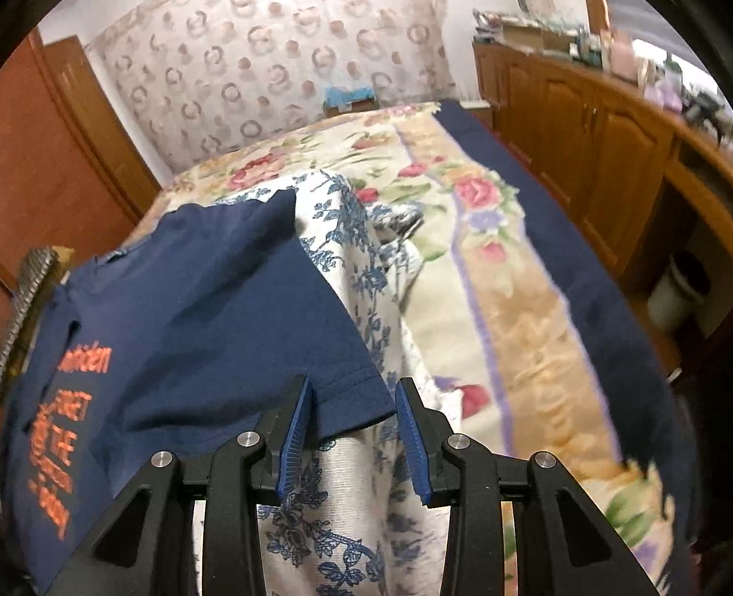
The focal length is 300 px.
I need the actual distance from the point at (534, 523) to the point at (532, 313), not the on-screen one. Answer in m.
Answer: approximately 0.423 m
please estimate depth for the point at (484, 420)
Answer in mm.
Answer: approximately 328 mm
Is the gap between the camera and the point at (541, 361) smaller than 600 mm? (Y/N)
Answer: Y
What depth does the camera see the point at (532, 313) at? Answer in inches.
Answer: approximately 16.2 in
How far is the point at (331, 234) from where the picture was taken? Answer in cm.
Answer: approximately 19.4 cm
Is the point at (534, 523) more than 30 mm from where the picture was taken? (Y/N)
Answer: Y
